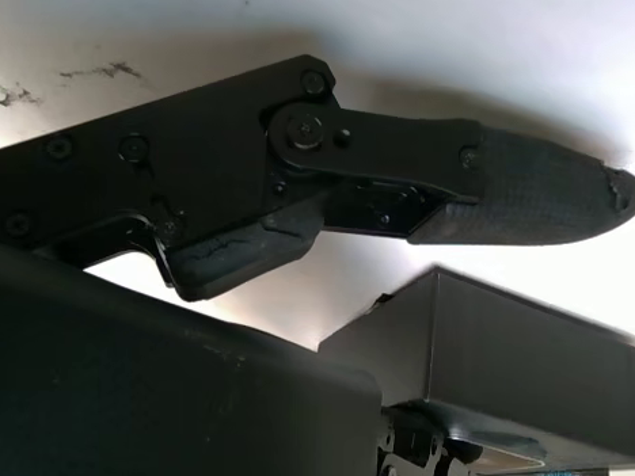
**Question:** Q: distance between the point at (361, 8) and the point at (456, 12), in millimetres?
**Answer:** 17 millimetres

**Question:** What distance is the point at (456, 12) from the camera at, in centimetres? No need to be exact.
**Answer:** 9 centimetres

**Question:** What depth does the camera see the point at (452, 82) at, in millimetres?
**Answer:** 103 millimetres

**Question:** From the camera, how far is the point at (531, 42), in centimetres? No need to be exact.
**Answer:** 10 centimetres

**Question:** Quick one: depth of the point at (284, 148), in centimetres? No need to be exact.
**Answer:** 8 centimetres

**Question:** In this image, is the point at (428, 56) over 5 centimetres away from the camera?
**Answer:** yes

